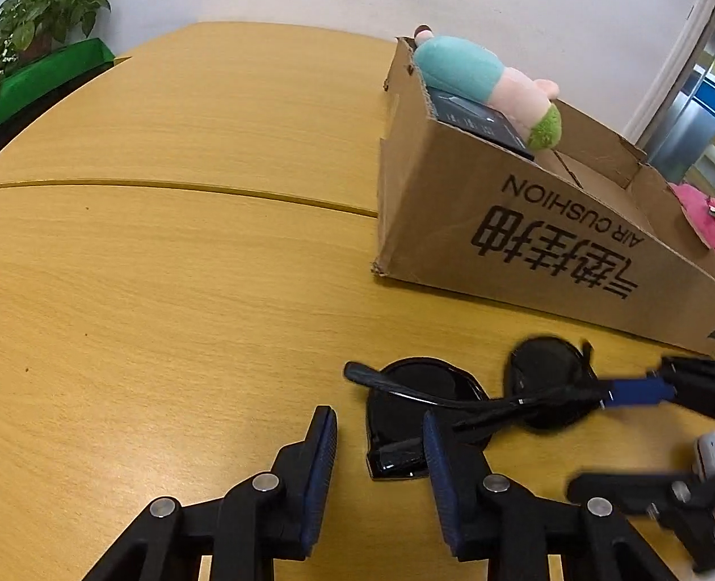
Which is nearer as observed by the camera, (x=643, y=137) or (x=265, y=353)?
(x=265, y=353)

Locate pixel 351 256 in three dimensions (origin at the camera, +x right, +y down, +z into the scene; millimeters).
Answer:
(-3, -19, 198)

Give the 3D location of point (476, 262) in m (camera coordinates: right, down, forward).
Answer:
(0.061, -0.015, 0.172)

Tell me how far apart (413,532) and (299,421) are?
0.065 metres

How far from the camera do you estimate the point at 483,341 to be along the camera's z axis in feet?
0.591

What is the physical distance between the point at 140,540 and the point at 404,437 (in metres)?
0.107

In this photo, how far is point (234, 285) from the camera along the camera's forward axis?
169mm

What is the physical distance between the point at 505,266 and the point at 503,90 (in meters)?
0.256

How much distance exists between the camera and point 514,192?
13.7 centimetres

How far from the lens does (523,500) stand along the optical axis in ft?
0.199

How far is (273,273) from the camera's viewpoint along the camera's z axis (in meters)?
0.179

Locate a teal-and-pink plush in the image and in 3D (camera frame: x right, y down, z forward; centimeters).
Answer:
(486, 81), at (13.1, -22.6, 30.5)

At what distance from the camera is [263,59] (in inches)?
16.51

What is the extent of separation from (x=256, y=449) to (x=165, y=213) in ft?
0.500

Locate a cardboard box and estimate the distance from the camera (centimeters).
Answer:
(554,240), 15.5 centimeters

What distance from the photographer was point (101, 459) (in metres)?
0.102

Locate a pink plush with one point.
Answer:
(707,223)

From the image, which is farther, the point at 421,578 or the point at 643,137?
the point at 643,137

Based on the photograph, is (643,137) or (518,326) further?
(643,137)

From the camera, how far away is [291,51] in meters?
0.477
